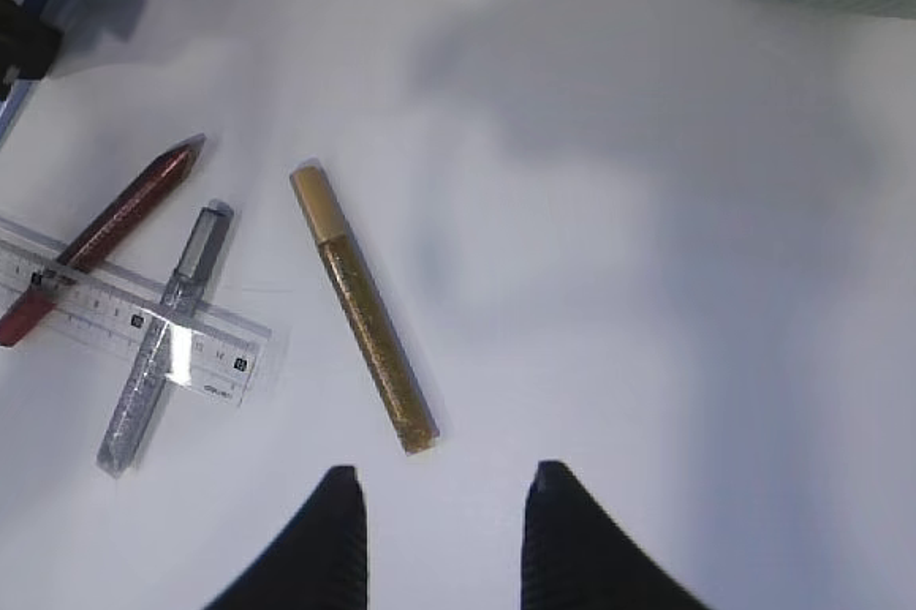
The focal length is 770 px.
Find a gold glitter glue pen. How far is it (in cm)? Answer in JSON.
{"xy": [337, 247], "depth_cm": 32.4}
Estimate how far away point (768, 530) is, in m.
0.318
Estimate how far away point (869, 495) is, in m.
0.309
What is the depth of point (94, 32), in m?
0.344
